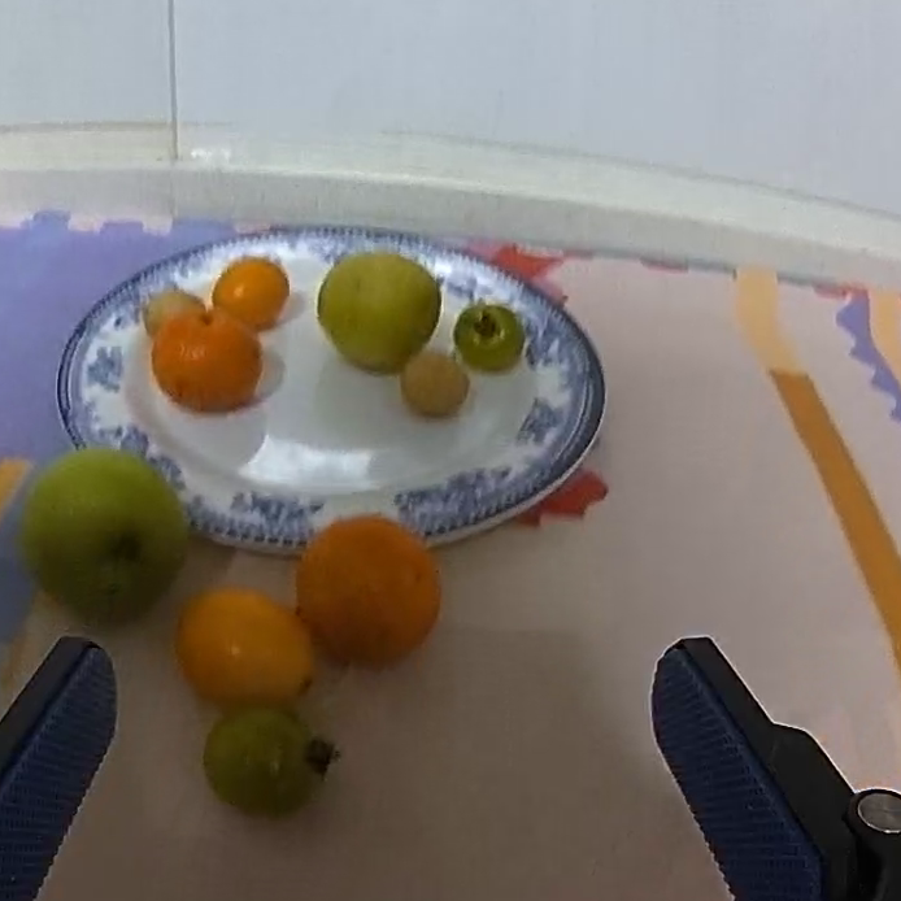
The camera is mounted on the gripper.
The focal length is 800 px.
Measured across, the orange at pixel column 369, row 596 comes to 3.8 cm.
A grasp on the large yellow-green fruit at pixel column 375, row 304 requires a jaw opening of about 4.7 cm.
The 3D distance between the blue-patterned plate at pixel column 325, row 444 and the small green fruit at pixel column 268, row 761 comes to 13.8 cm.
